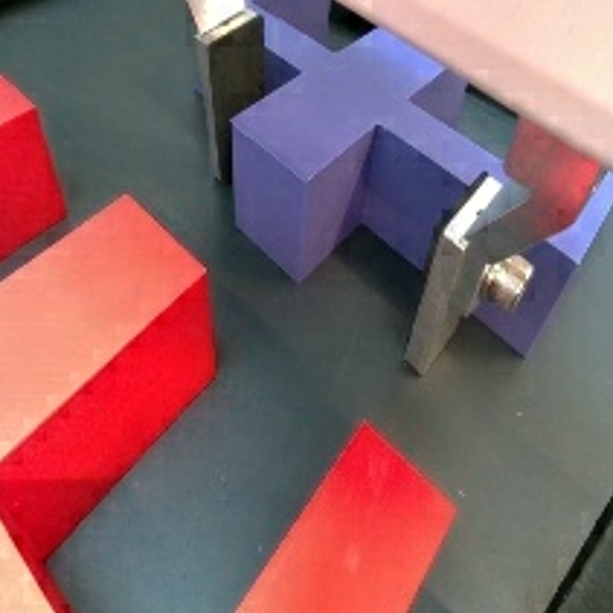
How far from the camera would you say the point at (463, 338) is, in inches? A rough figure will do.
5

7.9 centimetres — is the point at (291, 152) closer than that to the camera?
no

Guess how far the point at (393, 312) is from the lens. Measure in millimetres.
142

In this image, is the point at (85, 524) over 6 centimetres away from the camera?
yes

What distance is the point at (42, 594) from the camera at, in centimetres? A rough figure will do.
7

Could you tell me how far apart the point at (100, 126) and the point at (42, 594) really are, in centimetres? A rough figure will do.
15

